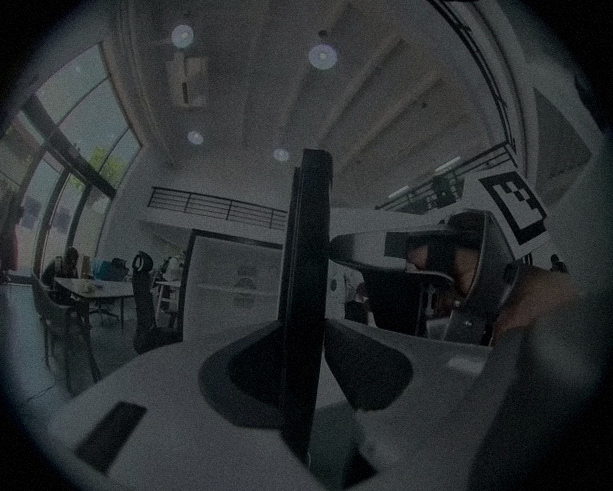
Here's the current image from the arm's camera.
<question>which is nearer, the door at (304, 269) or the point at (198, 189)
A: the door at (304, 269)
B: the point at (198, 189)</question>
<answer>A</answer>
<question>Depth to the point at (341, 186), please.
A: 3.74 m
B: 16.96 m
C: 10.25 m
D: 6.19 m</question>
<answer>D</answer>
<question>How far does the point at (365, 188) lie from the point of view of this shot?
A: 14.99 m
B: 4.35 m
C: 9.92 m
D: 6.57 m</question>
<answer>D</answer>
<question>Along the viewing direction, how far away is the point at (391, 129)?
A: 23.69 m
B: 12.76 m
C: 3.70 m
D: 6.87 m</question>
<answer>C</answer>
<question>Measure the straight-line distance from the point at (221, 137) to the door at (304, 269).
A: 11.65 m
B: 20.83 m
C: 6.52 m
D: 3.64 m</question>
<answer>C</answer>
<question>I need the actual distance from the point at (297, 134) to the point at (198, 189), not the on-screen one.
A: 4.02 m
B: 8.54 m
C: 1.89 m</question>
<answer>A</answer>
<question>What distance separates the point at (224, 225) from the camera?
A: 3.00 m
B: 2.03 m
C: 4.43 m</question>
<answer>C</answer>
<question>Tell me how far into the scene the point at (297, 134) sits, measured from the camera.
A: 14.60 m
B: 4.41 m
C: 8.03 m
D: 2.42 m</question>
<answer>B</answer>
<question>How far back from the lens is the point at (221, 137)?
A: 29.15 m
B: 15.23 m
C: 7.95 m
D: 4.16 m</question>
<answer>D</answer>
